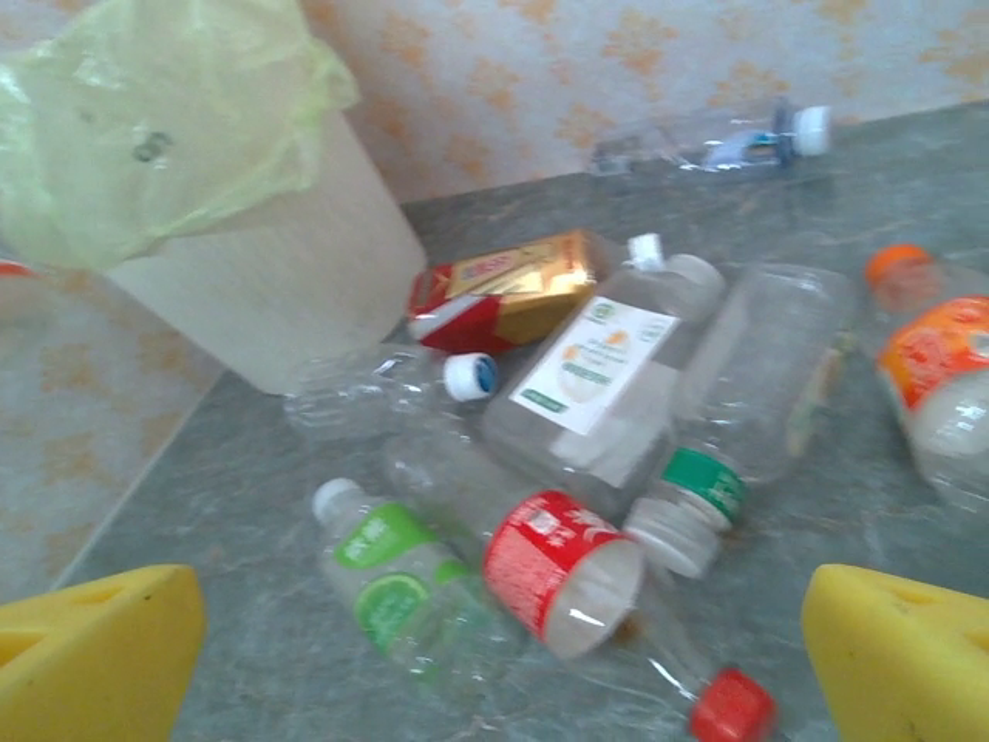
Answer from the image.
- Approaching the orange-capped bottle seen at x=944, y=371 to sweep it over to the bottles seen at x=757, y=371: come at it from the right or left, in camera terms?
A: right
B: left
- A
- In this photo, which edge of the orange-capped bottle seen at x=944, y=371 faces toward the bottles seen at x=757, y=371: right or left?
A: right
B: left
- B
